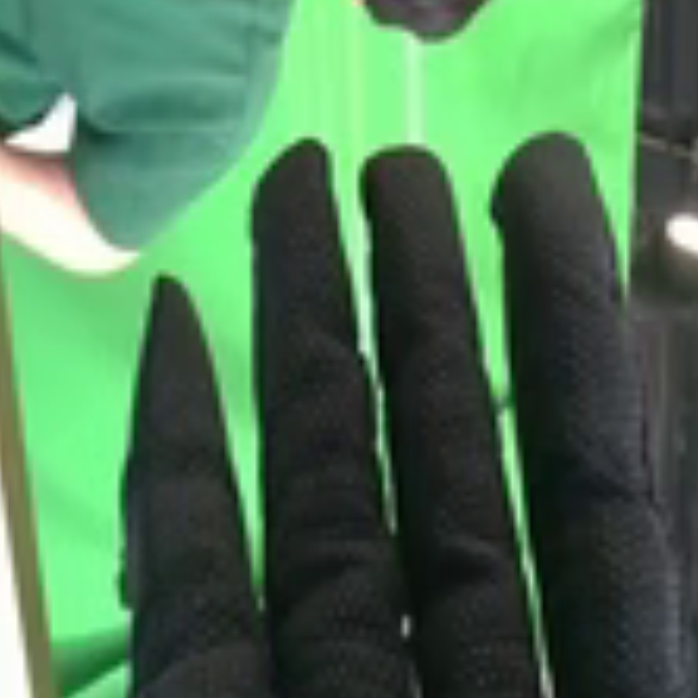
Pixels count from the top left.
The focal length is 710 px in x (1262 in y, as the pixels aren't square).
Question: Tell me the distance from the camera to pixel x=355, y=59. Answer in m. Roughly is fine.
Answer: 1.2 m

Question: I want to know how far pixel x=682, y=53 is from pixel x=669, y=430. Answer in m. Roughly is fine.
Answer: 0.6 m

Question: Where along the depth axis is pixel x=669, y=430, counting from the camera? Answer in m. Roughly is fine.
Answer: 2.1 m

